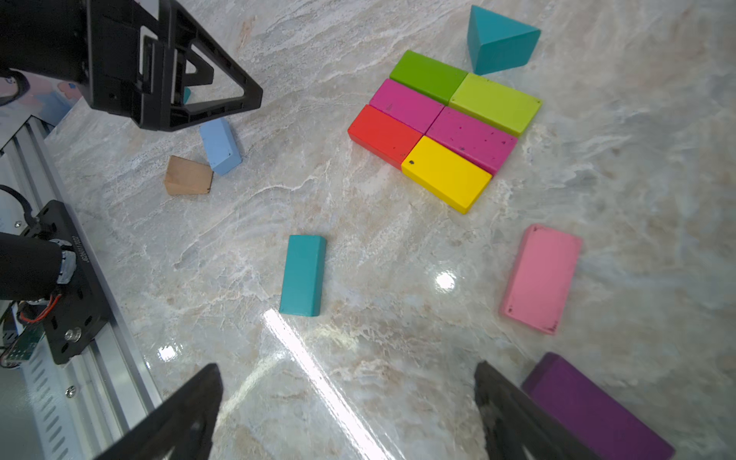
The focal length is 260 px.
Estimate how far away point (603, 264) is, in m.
0.172
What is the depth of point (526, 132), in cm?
20.8
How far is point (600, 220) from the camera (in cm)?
17.9
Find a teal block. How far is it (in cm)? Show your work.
Position in the image: (303, 275)
Opposite edges: (284, 272), (323, 277)
Apparent span = sqrt((323 - 284)**2 + (277 - 272)**2) = 39 px
True span ~ 3.3 cm
Depth = focal length * true span / apparent span = 260 * 3.3 / 39 = 22.0 cm
